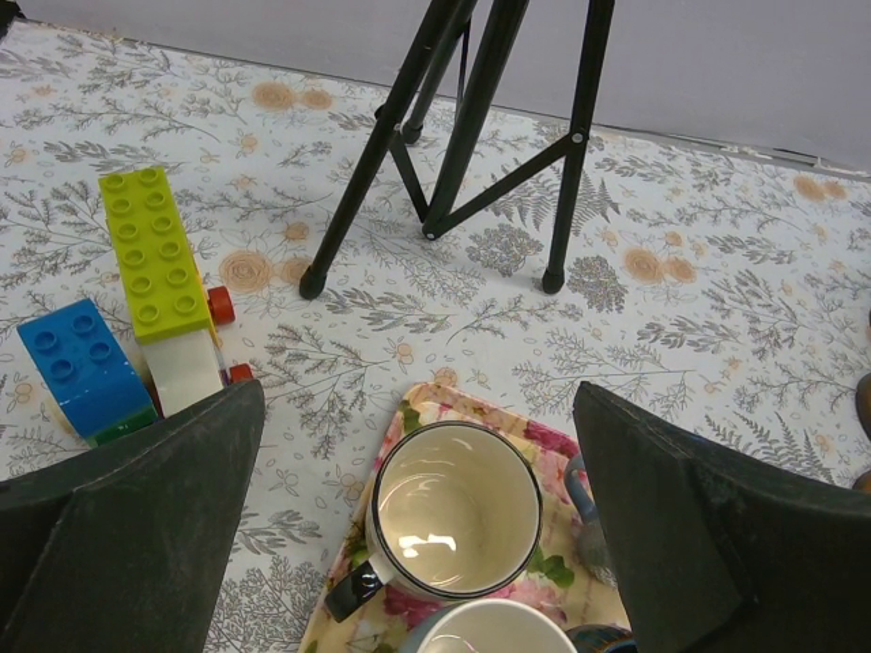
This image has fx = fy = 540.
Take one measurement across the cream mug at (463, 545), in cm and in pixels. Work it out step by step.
True size ≈ 8.2 cm
Edges: (367, 507), (521, 569)
Apparent size = √((521 - 367)² + (569 - 507)²) = 166 px
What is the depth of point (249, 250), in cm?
42.2
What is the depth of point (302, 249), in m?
0.433
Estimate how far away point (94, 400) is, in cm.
23.3
